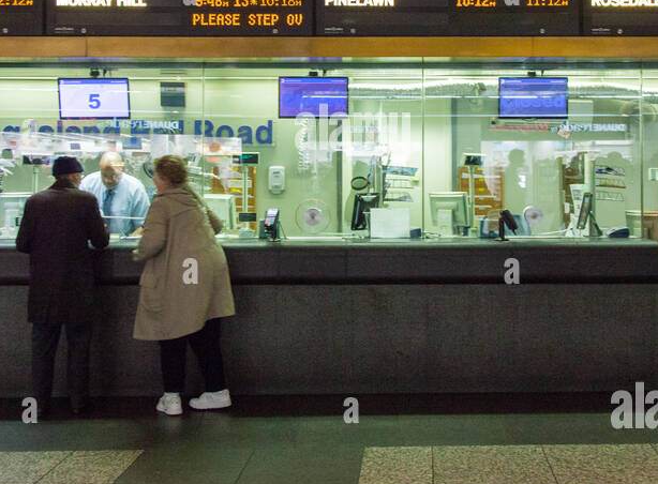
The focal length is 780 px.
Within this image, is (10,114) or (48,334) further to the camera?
(10,114)

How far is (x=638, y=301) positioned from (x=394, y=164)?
2.57 metres

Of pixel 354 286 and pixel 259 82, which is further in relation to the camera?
pixel 259 82

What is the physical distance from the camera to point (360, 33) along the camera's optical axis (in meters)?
5.28

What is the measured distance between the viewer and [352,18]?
5.28 m

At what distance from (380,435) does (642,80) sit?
4.32m

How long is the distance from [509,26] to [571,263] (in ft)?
5.74

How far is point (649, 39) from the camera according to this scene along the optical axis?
525 cm

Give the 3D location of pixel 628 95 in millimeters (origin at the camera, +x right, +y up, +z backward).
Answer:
(2845, 1390, -7192)

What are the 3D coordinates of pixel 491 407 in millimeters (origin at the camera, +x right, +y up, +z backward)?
(1112, -1119, -5359)

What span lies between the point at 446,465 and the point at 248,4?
10.7 feet

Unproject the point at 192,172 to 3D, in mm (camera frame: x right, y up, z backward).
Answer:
(-1338, 691, -7656)

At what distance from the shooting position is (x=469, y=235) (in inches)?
262

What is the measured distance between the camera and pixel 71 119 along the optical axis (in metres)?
6.91

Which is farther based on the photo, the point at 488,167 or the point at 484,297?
the point at 488,167

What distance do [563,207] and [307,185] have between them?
249 centimetres

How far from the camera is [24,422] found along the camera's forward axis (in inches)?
208

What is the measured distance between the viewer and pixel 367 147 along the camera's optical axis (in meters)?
7.30

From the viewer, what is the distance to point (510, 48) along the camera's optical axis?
207 inches

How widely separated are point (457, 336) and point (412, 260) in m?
0.64

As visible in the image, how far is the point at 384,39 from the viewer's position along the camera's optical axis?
5.28 metres
